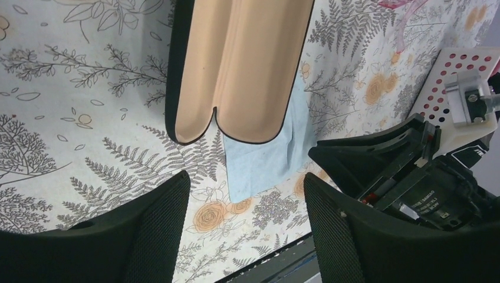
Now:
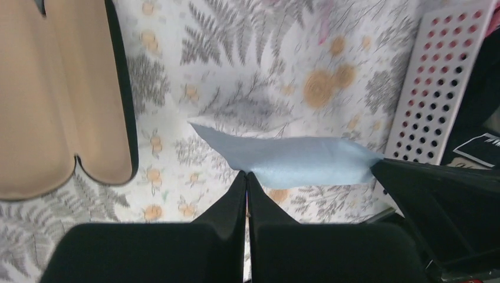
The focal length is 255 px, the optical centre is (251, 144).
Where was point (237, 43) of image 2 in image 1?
[346, 35]
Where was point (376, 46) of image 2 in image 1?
[413, 64]
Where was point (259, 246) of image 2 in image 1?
on the gripper
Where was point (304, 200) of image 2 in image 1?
hidden
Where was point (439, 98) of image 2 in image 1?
[448, 114]
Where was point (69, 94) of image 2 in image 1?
[224, 44]
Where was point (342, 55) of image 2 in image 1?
[395, 65]
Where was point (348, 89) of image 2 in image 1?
[389, 94]
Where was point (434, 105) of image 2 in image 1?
[442, 119]
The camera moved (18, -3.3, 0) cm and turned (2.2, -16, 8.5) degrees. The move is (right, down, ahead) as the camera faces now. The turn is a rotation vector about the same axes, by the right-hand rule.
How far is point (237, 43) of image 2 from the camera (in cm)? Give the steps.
Match in image 1: (346, 35)
Lens distortion: small
Without the rotation = (346, 35) rotated by (-2.2, 16, -8.5) degrees = (416, 11)
Disparity in x = 416 - 237 = 179 px
Pixels from centre = 416 - 251 = 165 px
Depth = (focal length × move right - pixels from centre × move ahead) / disparity = (255 × 18 - 165 × 0) / 179 = (4590 - 0) / 179 = 4590 / 179 = 25.6 cm
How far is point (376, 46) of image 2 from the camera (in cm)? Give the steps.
Match in image 1: (413, 64)
Lens distortion: small
Without the rotation = (413, 64) rotated by (-2.2, 16, -8.5) degrees = (516, 21)
Disparity in x = 516 - 376 = 140 px
Pixels from centre = 516 - 251 = 265 px
Depth = (focal length × move right - pixels from centre × move ahead) / disparity = (255 × 18 - 265 × 0) / 140 = (4590 - 0) / 140 = 4590 / 140 = 32.8 cm
